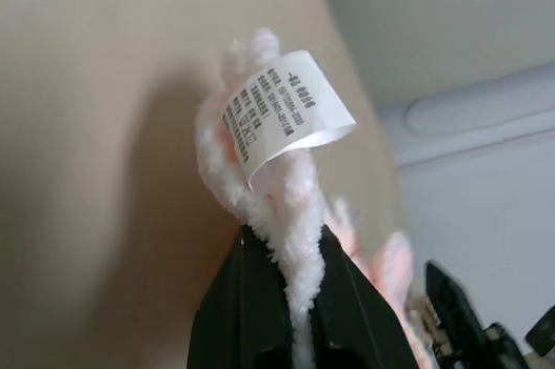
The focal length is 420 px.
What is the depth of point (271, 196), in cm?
8.2
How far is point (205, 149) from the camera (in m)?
0.096
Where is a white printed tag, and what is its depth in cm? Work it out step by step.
Location: (285, 115)
Edges: (233, 140), (331, 86)
Apparent size = √((331 - 233)² + (140 - 86)²) = 112 px
Actual size ≈ 2.6 cm
Depth = focal length × actual size / apparent size = 420 × 2.6 / 112 = 9.8 cm
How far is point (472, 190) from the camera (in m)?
0.821
